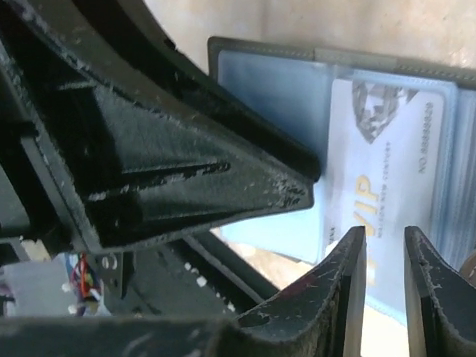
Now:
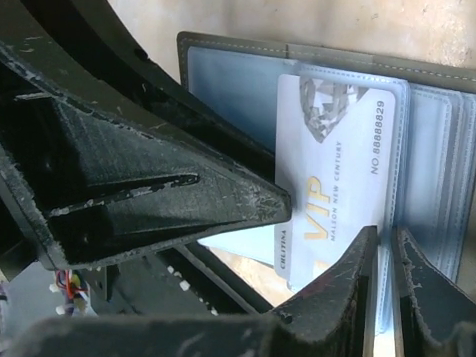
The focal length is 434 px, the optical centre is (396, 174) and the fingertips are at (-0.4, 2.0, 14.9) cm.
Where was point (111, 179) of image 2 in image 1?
[145, 166]
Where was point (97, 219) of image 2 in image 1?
[128, 205]
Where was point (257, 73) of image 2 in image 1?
[288, 76]
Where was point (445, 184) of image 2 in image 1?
[463, 176]
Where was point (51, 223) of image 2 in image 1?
[87, 207]
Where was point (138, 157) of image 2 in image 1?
[172, 145]
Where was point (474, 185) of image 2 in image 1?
out of view
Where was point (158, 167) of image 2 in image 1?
[190, 155]
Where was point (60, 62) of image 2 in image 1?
[104, 53]
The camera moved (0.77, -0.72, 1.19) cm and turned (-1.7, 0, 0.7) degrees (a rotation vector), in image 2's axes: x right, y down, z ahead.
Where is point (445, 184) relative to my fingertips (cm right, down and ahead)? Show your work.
Same point in image 1: (463, 176)
Lens distortion: small
Corrected for the turn = (463, 176) rotated by (1.7, 0, -0.7) degrees = (463, 162)
Parallax in y = 162 - 184 = -22 px
Pixels from centre = 162 - 174 = -12 px
Depth = (focal length * move down - pixels from centre * move ahead) / parallax = (434 * (-0.72) - (-12) * 1.19) / (-22) = (-312.48 - (-14.28)) / (-22) = -298.2 / (-22) = 13.6 cm
Right of the camera = (x - centre x) * depth / focal length = (445 - 396) * 13.6 / 434 = 1.5 cm
Down from the camera = (y - centre y) * depth / focal length = (184 - 174) * 13.6 / 434 = 0.3 cm
From the fingertips = (right, down, depth) - fingertips = (1.5, 0.3, 13.6) - (-0.4, 2.0, 14.9) = (1.9, -1.7, -1.3) cm
Between the fingers? no
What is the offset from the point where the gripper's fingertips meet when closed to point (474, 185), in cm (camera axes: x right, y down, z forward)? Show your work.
Same point in image 1: out of view, so can't triangulate
Depth: about 13.9 cm
Right of the camera = (x - centre x) * depth / focal length = (474 - 396) * 13.9 / 434 = 2.5 cm
Down from the camera = (y - centre y) * depth / focal length = (185 - 174) * 13.9 / 434 = 0.4 cm
From the fingertips = (right, down, depth) - fingertips = (2.5, 0.4, 13.9) - (-0.4, 2.0, 14.9) = (2.9, -1.6, -1.0) cm
Between the fingers? no
